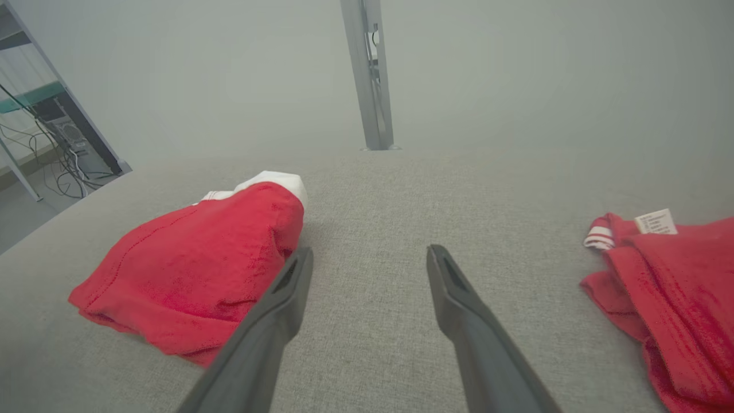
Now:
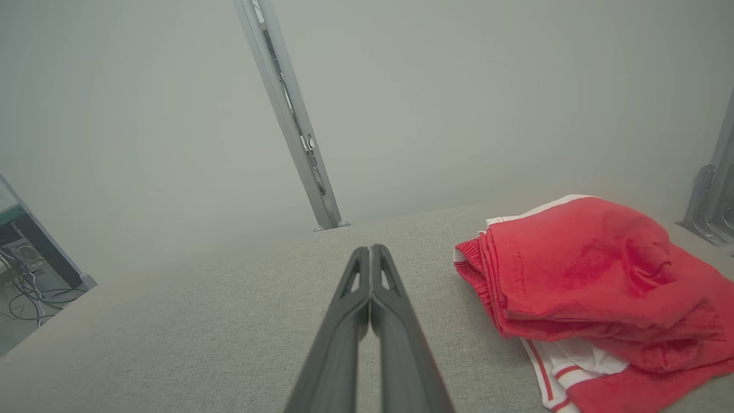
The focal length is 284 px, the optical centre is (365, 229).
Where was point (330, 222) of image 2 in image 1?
[379, 144]
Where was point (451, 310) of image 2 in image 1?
[562, 288]
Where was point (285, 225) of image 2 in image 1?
[328, 139]
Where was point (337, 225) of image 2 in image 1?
[387, 148]
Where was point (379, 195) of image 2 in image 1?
[444, 121]
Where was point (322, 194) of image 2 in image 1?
[377, 112]
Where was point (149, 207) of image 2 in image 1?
[185, 96]
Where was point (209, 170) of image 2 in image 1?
[251, 59]
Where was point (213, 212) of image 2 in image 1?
[252, 112]
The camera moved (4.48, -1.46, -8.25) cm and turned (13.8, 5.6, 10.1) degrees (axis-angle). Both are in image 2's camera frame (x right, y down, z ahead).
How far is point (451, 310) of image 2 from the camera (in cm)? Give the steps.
Match in image 1: (562, 288)
Lens distortion: small
Without the rotation = (562, 288) rotated by (-13.8, -5.6, -10.1) degrees = (548, 323)
Shift in x = 548 - 451 = 97 px
Pixels from centre = 548 - 365 = 183 px
Depth = (focal length × move right - pixels from centre × move ahead) / shift = (284 × 4.48 - 183 × (-8.25)) / 97 = (1272.32 - (-1509.75)) / 97 = 2782.07 / 97 = 28.7 cm
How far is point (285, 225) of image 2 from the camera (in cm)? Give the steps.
Match in image 1: (328, 139)
Lens distortion: small
Without the rotation = (328, 139) rotated by (-13.8, -5.6, -10.1) degrees = (292, 219)
Shift in x = 292 - 285 = 7 px, too small to triangulate
Depth ≈ 86.4 cm
